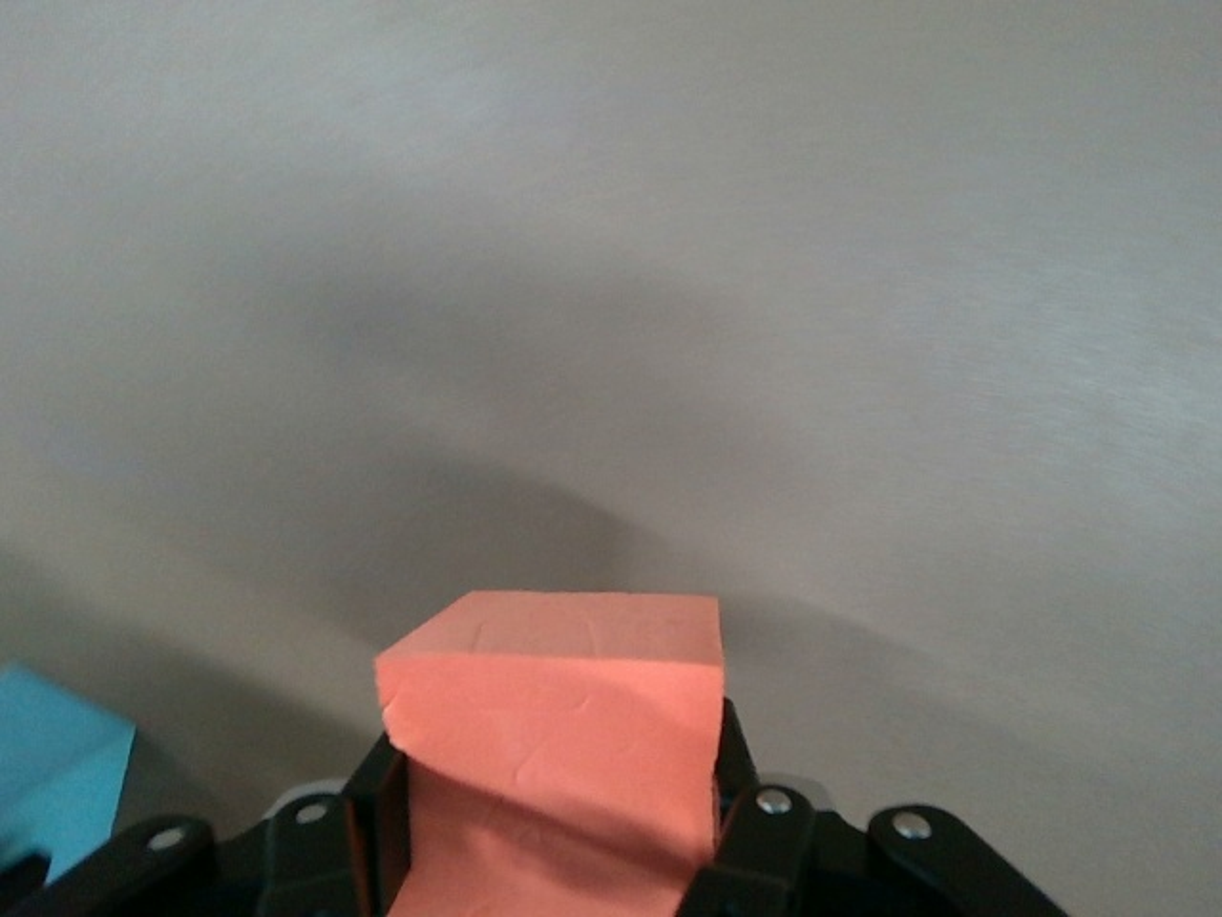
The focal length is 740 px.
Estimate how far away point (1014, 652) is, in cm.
21.9
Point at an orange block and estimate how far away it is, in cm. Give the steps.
Pixel: (554, 717)
Endpoints: (407, 754), (715, 754)
Size in the image = 715 - 407 = 308 px
True size ≈ 5.3 cm
Depth = focal length * true size / size in the image = 740 * 5.3 / 308 = 12.7 cm
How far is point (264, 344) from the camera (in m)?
0.25
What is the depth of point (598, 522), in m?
0.24
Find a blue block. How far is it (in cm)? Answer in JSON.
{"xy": [65, 749], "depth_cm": 27.0}
